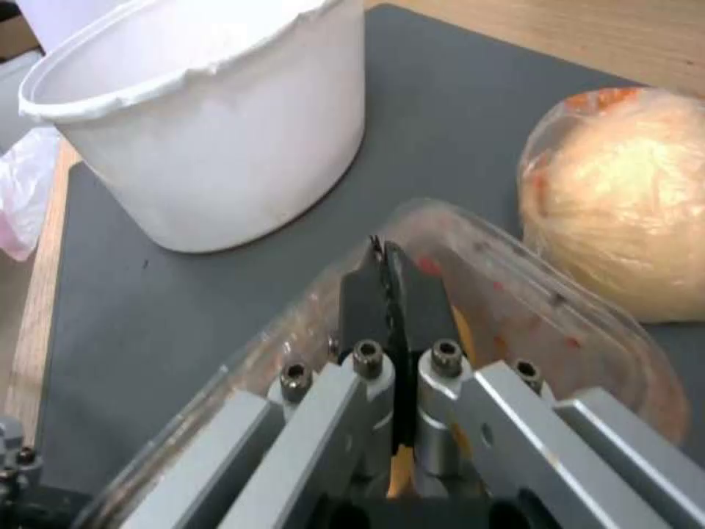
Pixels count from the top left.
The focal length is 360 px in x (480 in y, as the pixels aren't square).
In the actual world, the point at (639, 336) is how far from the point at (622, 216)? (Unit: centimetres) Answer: 3.9 cm
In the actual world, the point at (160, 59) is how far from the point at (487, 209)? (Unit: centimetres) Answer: 29.8 cm
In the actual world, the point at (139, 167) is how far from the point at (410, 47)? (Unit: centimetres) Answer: 28.2 cm
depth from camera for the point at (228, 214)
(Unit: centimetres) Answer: 22.0 cm
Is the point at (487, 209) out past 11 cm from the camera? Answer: Yes
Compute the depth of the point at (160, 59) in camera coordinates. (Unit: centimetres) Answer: 32.1 cm
